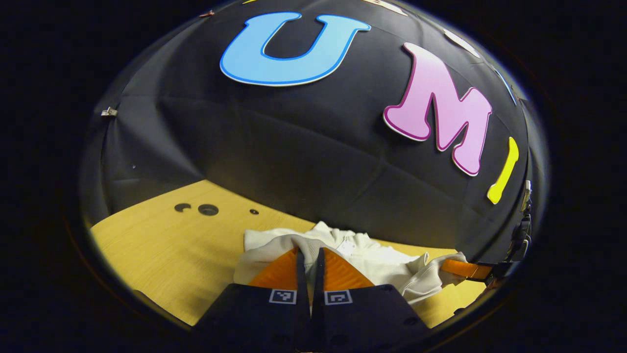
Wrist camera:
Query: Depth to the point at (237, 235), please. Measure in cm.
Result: 29 cm
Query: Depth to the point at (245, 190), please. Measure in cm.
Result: 41 cm
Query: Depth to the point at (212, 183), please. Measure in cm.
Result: 43 cm
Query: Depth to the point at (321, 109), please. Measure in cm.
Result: 26 cm
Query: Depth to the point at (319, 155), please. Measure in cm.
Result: 31 cm
